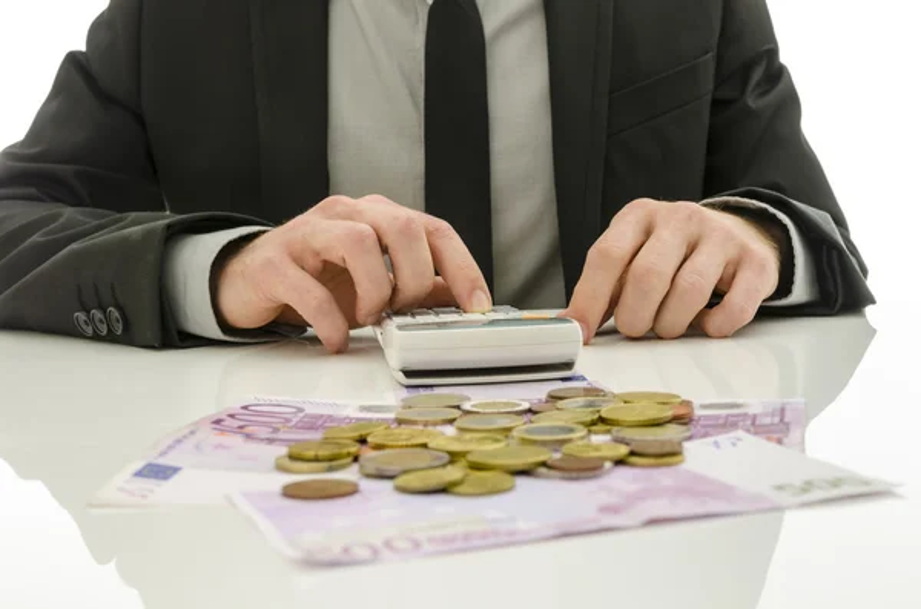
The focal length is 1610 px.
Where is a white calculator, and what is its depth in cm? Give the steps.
Location: (478, 345)
Edge pixels: (381, 345), (580, 345)
Apparent span = 580 - 381 = 199 px
Actual span ≈ 7.9 cm
Depth = focal length * actual span / apparent span = 1610 * 7.9 / 199 = 63.9 cm
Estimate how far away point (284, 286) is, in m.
0.71
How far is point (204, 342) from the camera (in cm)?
77.4
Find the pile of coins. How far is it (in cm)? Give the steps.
Location: (495, 442)
Edge pixels: (277, 464), (691, 418)
Apparent span = sqrt((691 - 277)^2 + (464 - 418)^2) = 417 px
Actual span ≈ 13.4 cm
Depth = focal length * actual span / apparent span = 1610 * 13.4 / 417 = 51.7 cm
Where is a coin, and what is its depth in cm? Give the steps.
Location: (401, 462)
Edge pixels: (358, 465), (450, 457)
Apparent span = sqrt((450 - 358)^2 + (465 - 457)^2) = 92 px
Actual span ≈ 2.8 cm
Depth = focal length * actual span / apparent span = 1610 * 2.8 / 92 = 49.0 cm
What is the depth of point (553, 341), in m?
0.64
